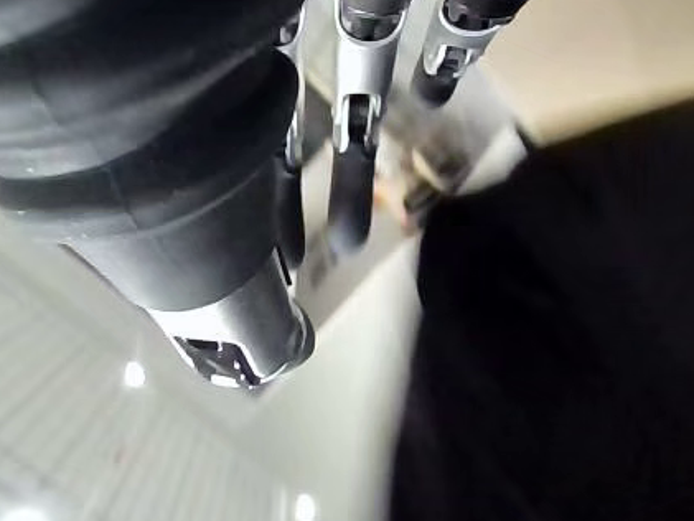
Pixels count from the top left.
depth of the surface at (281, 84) 6.8 centimeters.
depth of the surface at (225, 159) 6.1 centimeters.
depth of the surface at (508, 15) 12.6 centimeters.
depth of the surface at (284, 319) 11.1 centimeters.
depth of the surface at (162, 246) 6.7 centimeters.
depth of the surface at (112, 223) 6.1 centimeters.
